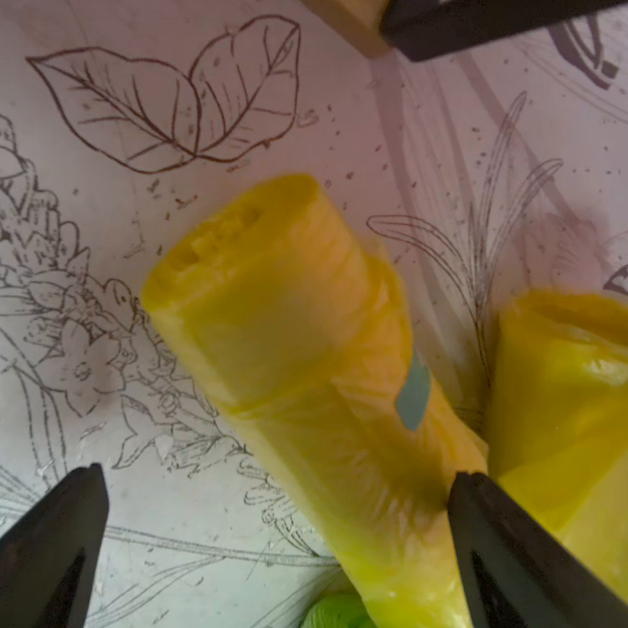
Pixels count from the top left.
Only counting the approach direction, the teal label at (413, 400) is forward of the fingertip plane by 6 mm.
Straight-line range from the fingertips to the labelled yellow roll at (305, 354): 36 mm.
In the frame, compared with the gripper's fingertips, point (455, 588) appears lower.
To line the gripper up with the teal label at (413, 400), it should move 28 mm right and 20 mm up.
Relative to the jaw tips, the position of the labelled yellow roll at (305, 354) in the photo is higher.
